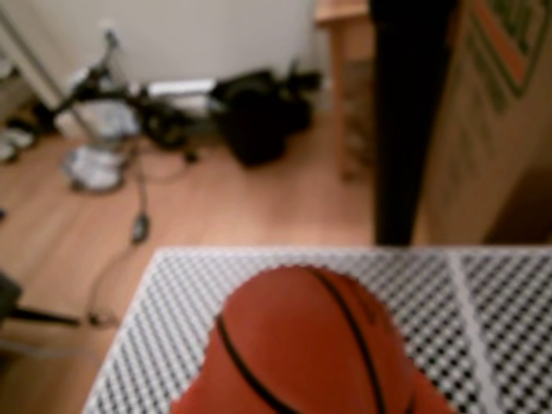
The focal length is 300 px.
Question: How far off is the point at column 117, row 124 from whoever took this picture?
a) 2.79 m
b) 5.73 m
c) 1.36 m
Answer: c)

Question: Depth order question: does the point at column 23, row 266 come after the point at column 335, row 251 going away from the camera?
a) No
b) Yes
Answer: b)

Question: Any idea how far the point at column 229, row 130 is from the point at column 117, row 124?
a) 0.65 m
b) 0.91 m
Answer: a)

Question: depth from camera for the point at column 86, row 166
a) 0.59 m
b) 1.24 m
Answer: b)

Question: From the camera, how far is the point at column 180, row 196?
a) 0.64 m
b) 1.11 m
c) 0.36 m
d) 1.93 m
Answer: b)

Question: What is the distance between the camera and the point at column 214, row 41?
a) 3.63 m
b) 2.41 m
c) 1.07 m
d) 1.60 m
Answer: c)

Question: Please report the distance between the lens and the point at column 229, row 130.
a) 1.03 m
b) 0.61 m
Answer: a)

